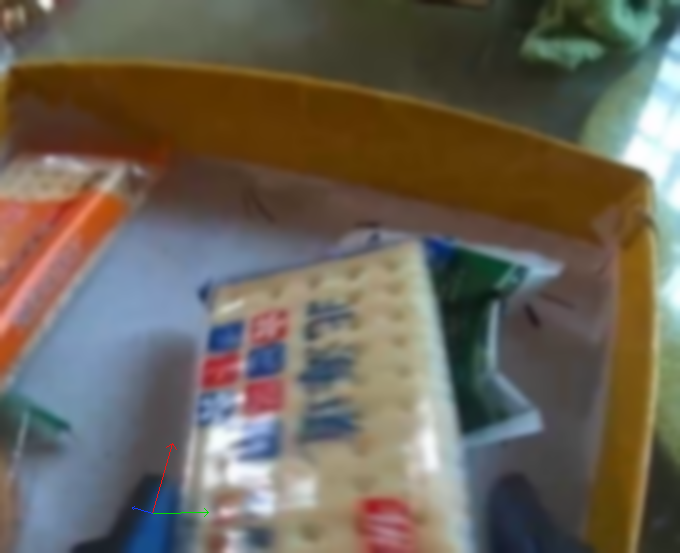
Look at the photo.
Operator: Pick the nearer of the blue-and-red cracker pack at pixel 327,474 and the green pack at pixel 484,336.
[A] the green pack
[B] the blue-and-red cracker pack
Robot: [B]
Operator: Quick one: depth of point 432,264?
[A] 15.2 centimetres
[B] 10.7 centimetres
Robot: [A]
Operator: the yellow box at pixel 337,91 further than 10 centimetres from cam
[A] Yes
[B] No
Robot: [A]
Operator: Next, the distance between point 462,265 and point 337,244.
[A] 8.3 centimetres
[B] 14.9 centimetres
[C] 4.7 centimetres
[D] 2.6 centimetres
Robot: [C]
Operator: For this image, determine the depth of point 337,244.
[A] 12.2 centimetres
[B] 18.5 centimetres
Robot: [B]
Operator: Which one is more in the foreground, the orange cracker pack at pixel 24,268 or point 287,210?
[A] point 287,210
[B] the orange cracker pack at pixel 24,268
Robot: [B]
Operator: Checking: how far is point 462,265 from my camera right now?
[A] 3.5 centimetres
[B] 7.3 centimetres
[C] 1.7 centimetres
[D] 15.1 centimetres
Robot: [D]
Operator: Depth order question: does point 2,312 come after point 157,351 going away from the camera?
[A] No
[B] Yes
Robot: [A]
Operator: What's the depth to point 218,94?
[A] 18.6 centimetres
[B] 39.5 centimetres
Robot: [A]
